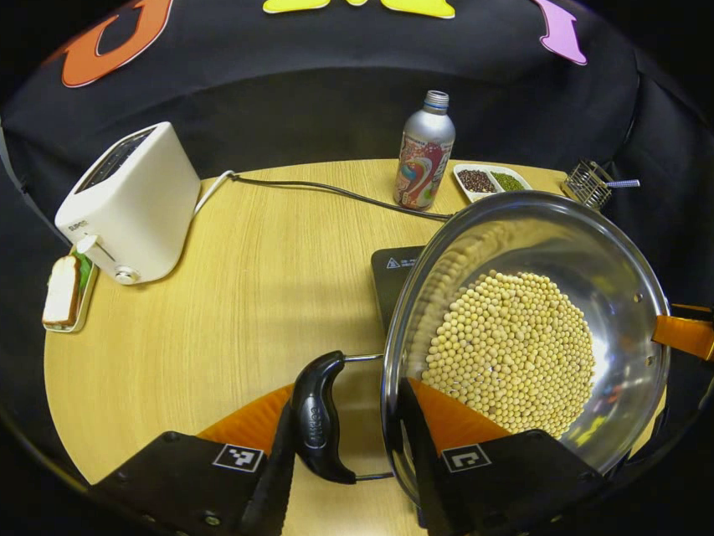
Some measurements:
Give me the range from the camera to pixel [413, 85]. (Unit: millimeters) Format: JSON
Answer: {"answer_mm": 392}
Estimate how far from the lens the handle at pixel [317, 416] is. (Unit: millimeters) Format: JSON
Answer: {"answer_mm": 106}
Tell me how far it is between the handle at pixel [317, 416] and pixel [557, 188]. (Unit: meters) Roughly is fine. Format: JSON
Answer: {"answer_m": 0.62}
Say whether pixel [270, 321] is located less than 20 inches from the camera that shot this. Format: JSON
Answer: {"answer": true}
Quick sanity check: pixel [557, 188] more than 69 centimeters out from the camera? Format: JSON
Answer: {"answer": false}
